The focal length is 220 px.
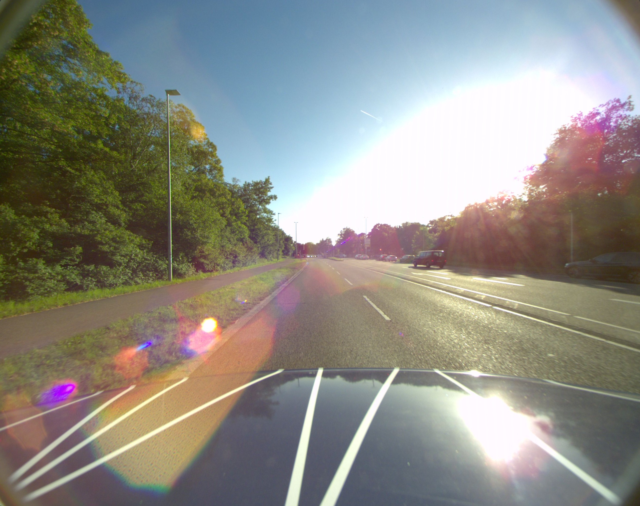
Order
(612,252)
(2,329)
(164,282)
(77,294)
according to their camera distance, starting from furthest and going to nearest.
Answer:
1. (612,252)
2. (164,282)
3. (77,294)
4. (2,329)

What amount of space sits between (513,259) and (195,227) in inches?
1425

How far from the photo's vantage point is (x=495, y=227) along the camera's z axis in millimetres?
35854

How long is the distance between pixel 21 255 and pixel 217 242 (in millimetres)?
12429

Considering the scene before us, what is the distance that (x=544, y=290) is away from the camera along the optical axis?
30.6ft

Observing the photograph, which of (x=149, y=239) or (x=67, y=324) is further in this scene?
(x=149, y=239)

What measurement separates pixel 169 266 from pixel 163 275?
52 centimetres

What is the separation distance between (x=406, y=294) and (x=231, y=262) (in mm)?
17126

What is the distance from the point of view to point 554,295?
833 cm

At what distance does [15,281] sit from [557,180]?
3783 centimetres

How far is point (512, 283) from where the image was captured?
11.7m

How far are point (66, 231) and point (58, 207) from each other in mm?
1649

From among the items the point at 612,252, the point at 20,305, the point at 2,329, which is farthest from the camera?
the point at 612,252

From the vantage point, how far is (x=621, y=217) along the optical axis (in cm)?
2149

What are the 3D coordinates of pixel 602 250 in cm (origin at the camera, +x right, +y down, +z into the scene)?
(2516, -41, 2014)

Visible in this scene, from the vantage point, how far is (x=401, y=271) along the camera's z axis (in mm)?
20160

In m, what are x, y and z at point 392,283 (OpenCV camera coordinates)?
(3.89, 1.52, 12.21)

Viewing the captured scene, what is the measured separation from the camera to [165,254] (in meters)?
13.6

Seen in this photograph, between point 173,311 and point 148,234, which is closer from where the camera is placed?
point 173,311

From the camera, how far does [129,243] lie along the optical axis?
971cm

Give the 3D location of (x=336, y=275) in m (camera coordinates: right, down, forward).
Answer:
(1.21, 1.52, 17.42)

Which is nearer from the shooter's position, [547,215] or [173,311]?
[173,311]

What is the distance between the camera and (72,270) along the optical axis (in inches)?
336
